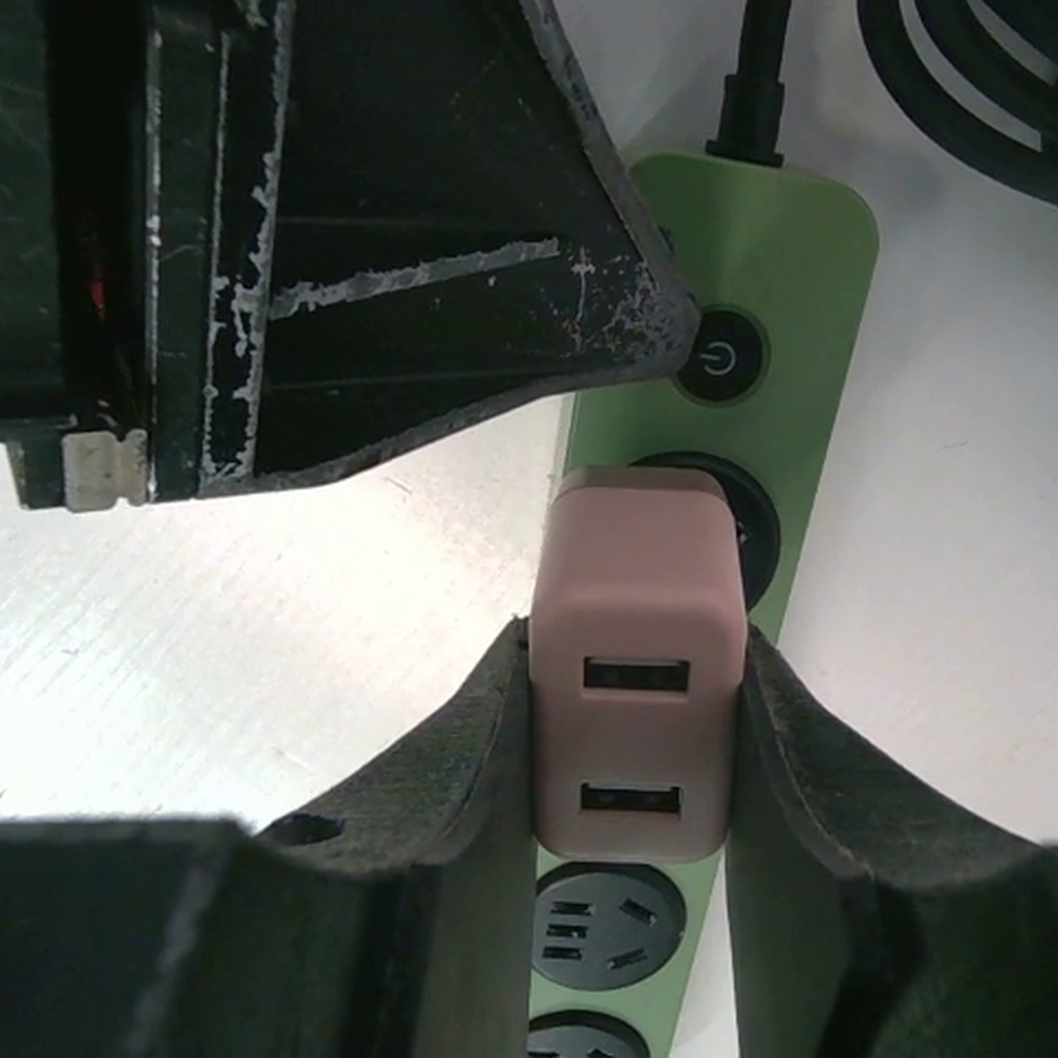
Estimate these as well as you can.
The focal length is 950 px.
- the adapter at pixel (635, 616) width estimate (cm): 2.6
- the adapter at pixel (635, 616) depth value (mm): 114
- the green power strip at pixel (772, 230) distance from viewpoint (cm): 14.9
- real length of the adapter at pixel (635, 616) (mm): 55
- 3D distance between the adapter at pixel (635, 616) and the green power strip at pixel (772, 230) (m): 0.070
